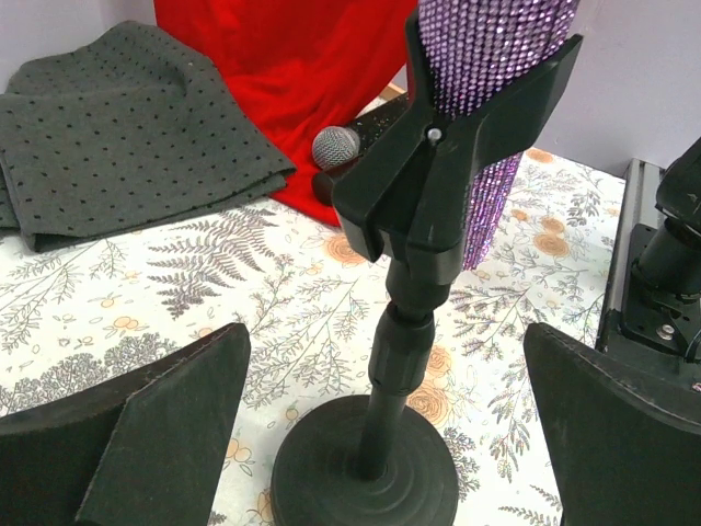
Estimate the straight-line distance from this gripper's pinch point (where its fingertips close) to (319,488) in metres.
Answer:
0.16

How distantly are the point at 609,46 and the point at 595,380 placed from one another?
2.292 feet

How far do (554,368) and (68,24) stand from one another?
2.490 ft

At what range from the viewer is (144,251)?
0.42 metres

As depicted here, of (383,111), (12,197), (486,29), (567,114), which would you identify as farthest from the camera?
(567,114)

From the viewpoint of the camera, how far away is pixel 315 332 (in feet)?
1.20

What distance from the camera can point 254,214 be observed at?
1.550ft

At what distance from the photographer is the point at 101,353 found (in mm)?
335

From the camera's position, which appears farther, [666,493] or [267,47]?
[267,47]

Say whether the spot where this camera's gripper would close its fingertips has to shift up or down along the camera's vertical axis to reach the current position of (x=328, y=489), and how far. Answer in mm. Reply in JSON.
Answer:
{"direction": "down", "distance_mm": 104}

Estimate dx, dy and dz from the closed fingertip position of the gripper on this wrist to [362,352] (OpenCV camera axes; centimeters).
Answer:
(-0.3, 4.7, 20.8)

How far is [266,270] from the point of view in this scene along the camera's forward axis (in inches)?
16.30

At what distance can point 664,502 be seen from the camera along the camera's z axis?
0.07 metres

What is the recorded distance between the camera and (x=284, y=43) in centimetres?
60.9

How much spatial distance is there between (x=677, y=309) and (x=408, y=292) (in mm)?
377

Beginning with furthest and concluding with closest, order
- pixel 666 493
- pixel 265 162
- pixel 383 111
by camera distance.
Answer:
pixel 383 111, pixel 265 162, pixel 666 493

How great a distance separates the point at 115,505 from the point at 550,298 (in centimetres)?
40.9

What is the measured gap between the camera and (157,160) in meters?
0.49

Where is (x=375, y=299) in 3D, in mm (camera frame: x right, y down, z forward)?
(22, 31, 400)

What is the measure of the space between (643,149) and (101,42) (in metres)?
0.78

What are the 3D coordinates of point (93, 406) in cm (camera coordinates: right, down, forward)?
(-4.4, 2.4, 8.4)

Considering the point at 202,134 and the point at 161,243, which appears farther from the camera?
the point at 202,134

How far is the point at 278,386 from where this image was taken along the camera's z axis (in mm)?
327

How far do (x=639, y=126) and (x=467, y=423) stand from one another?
1.899 feet

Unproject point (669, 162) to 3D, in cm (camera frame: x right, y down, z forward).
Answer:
(48.0, -15.1, 66.1)

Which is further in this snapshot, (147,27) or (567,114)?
(567,114)

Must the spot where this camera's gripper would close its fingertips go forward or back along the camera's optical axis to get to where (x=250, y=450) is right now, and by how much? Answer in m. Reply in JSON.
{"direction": "forward", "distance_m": 0.142}
